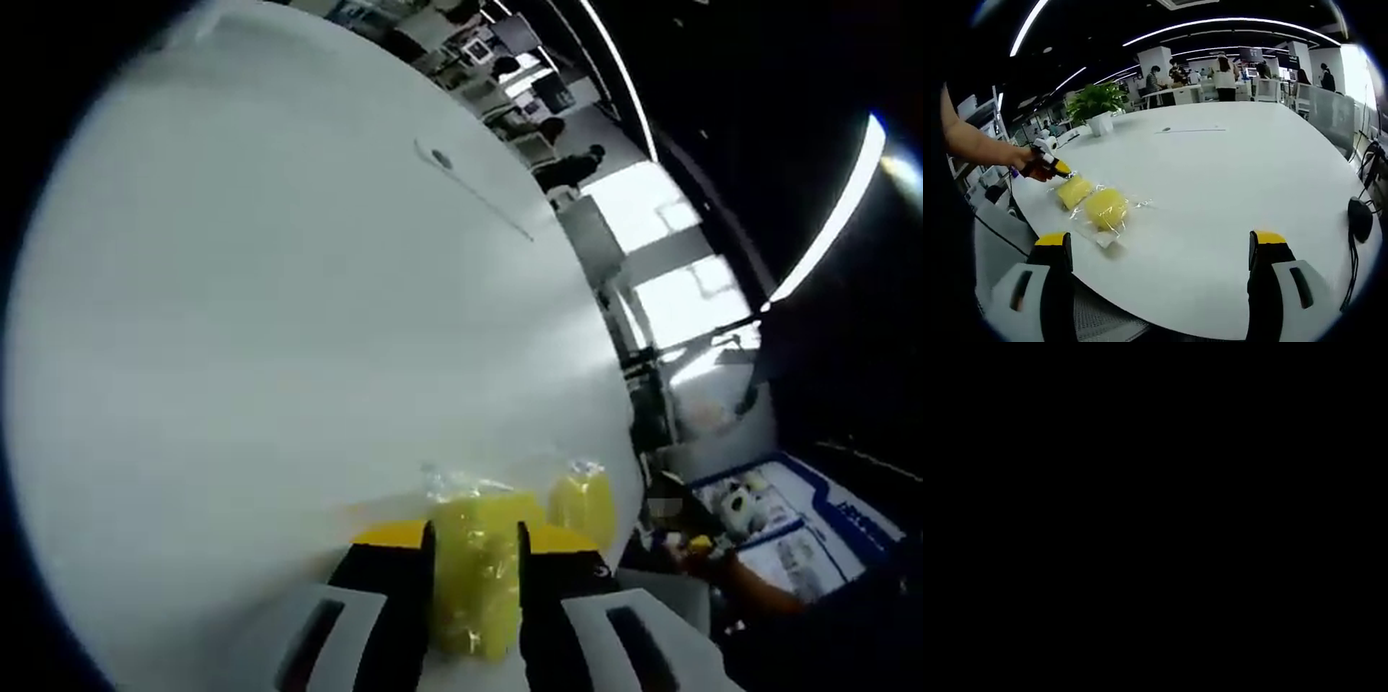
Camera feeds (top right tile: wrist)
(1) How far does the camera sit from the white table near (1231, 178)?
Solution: 286 mm.
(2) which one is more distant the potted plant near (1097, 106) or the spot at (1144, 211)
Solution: The potted plant near (1097, 106).
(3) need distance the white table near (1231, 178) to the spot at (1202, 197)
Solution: 77 mm.
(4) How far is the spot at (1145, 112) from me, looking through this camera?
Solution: 1100 mm.
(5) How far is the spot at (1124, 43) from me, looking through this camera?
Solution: 3206 mm.
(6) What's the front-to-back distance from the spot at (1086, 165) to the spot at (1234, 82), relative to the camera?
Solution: 1523 mm.
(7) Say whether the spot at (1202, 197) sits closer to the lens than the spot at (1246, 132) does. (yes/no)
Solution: Yes.
